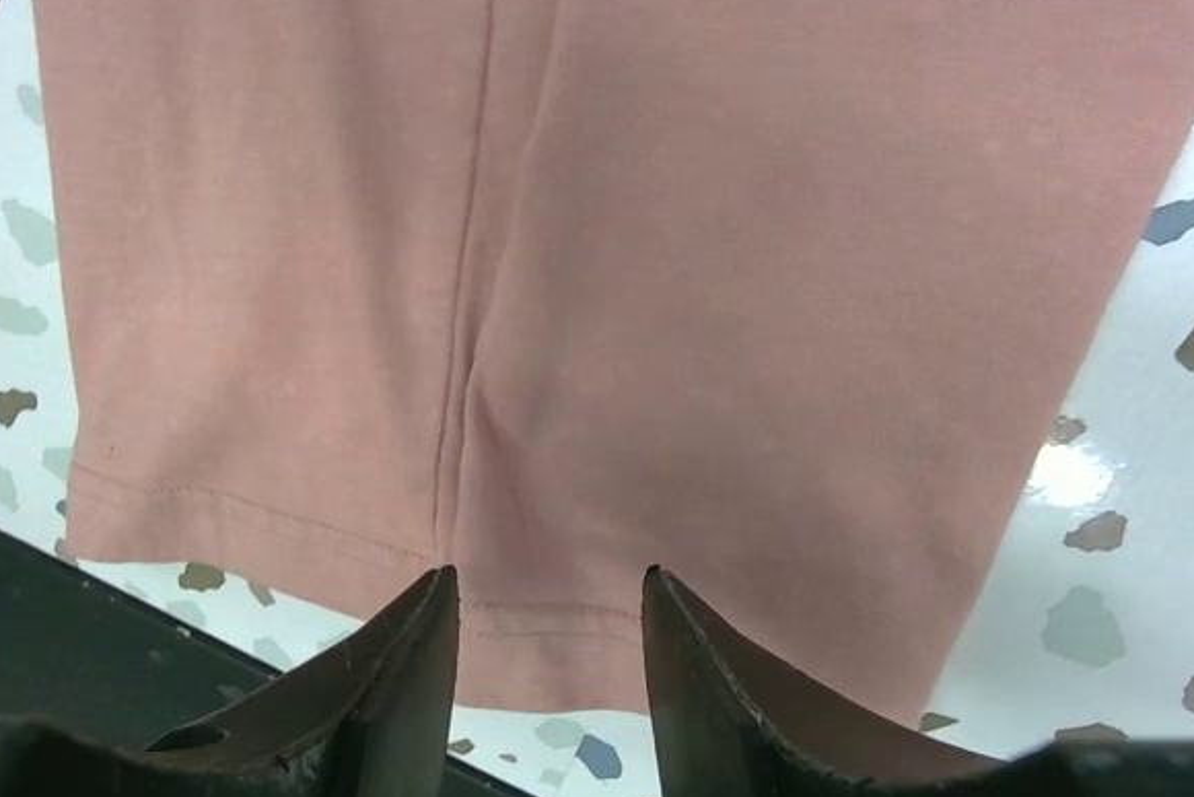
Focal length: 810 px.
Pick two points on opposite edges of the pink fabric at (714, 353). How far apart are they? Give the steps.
Real size ≈ 24.0 cm
Edges: (75, 353), (1081, 353)
Apparent size = 1081 - 75 = 1006 px
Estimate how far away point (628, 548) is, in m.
0.194
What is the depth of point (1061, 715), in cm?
17.9
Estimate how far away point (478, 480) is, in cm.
19.5
